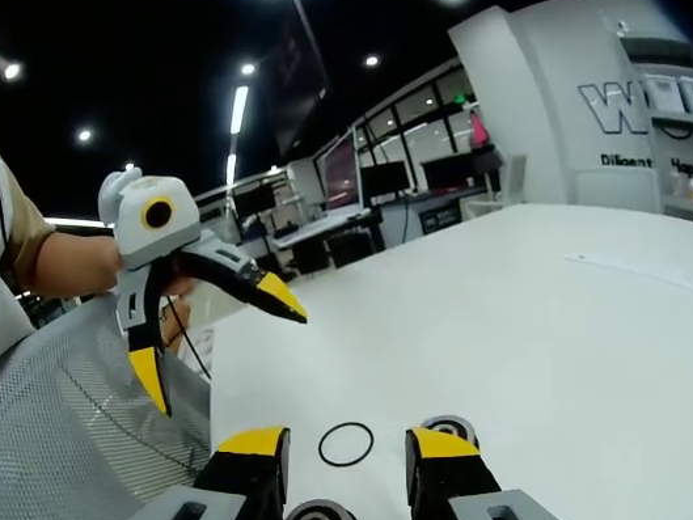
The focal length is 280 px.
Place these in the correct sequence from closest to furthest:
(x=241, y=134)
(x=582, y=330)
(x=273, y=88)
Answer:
(x=582, y=330) → (x=273, y=88) → (x=241, y=134)

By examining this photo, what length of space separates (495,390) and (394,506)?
12.2 centimetres

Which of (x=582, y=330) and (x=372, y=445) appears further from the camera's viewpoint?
(x=582, y=330)

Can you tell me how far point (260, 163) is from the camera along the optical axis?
4.657 m

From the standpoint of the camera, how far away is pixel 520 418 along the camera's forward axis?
0.477ft

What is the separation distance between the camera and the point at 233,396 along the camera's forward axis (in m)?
0.272

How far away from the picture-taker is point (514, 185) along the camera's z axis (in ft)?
5.673

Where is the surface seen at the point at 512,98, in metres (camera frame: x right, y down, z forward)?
(1.314, -1.349, 1.664)

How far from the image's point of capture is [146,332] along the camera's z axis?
0.509 ft

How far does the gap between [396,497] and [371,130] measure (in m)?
4.573

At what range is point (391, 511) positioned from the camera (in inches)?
4.36

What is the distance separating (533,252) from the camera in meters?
0.446

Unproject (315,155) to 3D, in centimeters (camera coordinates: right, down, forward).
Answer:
(-58.0, -196.8, 490.7)

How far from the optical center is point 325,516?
0.331 ft

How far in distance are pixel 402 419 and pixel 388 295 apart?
265 mm

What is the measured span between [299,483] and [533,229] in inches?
27.87

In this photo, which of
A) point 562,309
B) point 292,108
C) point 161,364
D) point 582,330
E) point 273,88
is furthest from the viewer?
point 273,88

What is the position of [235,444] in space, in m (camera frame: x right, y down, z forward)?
(-0.040, 0.064, 0.076)

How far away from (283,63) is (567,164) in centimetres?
215.3

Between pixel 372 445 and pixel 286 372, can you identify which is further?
pixel 286 372

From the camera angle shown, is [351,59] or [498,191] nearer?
[498,191]

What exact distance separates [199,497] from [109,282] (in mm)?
276

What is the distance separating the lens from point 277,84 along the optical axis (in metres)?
0.790
